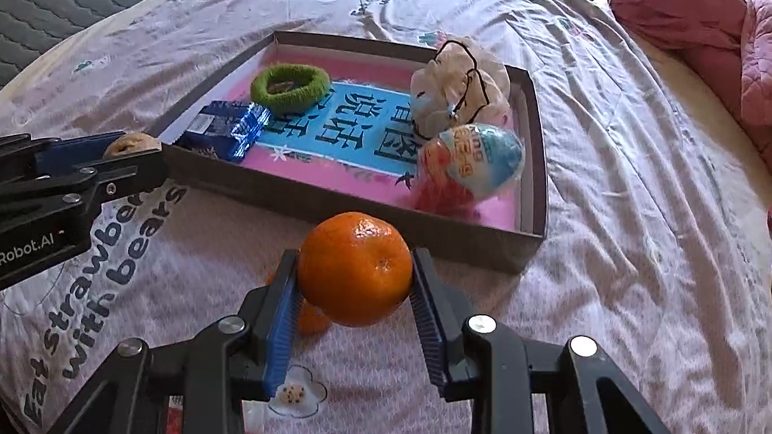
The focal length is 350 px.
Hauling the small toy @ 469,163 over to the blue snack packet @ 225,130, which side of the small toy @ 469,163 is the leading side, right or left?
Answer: left
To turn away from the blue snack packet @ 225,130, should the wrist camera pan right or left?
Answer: right
